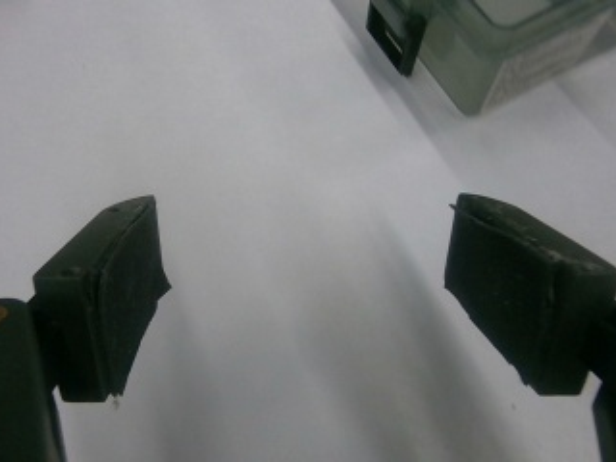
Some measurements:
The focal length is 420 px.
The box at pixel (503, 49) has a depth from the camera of 115 mm.
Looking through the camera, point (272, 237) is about 142 mm away.
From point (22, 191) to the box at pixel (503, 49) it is 178 mm.
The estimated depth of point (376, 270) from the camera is 135 mm.
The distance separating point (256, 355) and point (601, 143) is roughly 129 mm.
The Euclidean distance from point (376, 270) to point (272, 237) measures 36 mm.
